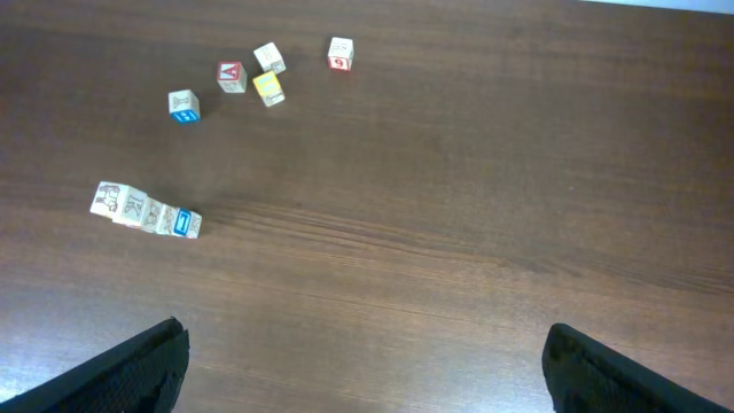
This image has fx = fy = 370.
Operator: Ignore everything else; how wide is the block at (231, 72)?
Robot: About 38 mm.
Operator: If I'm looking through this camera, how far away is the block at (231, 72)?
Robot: About 511 mm.
